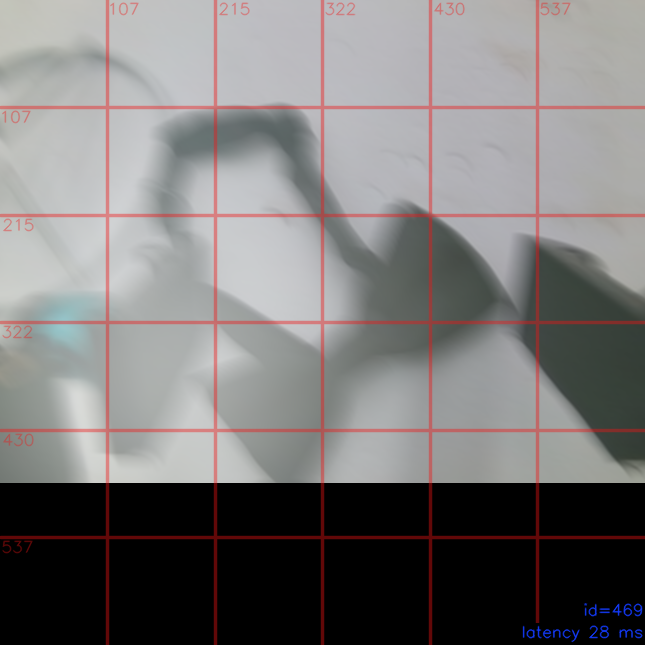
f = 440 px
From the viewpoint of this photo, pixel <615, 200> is 15.6 cm away.
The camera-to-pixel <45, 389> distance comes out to 5.7 cm.
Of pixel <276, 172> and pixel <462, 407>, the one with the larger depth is pixel <276, 172>.
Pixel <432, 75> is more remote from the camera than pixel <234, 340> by 2.9 cm.
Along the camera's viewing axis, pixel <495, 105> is 17.5 cm out.
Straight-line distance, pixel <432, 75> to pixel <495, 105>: 2.9 cm.
